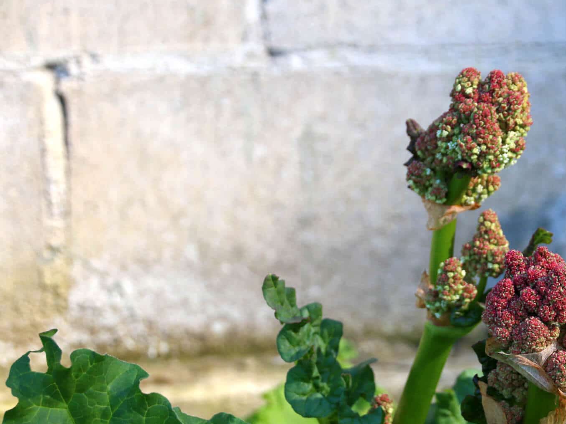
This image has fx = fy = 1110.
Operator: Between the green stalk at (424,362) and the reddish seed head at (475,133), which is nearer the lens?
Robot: the reddish seed head
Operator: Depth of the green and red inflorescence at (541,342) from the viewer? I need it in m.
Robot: 0.654 m
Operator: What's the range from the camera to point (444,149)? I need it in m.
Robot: 0.692 m
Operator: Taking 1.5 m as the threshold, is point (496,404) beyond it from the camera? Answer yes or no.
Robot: no
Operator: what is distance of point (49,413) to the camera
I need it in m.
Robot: 0.721 m
